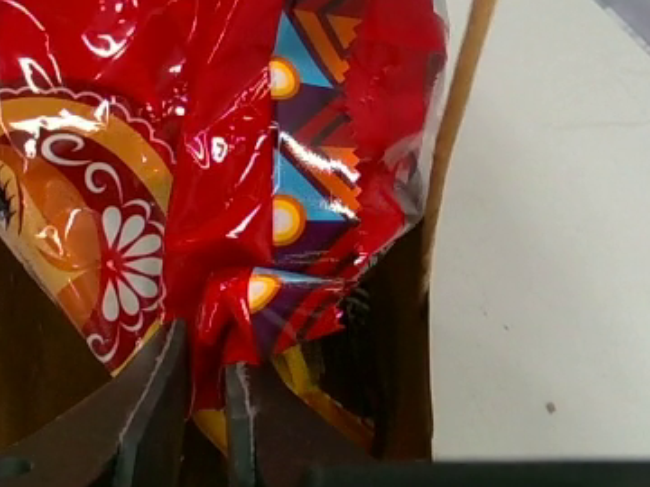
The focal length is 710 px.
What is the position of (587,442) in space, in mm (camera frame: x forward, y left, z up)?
(428, -152, -116)

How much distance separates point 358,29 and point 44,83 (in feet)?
0.226

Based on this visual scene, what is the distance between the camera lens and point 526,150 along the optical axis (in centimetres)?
53.6

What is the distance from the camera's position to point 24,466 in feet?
0.235

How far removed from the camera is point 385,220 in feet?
0.461

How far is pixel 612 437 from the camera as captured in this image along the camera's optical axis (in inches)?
16.90

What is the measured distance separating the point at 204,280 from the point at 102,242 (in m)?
0.031

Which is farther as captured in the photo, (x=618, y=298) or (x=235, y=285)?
(x=618, y=298)

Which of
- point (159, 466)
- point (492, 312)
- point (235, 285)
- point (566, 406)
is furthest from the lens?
point (492, 312)

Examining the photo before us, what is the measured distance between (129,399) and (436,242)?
0.415 m

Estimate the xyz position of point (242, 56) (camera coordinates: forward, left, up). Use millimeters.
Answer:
(137, 16, 36)

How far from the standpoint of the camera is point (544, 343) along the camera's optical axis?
0.460 metres

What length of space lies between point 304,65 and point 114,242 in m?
0.057

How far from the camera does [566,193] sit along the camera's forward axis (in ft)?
1.690

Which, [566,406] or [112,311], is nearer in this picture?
[112,311]

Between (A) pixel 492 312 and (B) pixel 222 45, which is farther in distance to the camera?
(A) pixel 492 312

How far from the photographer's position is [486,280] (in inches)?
19.02

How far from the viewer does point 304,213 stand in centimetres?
13.4

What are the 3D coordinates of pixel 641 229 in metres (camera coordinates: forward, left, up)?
(0.498, -0.209, 0.009)

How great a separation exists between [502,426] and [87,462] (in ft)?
1.287

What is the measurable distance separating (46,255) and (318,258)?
0.212 ft

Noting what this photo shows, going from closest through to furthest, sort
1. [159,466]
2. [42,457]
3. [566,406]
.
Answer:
[42,457]
[159,466]
[566,406]

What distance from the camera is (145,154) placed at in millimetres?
152
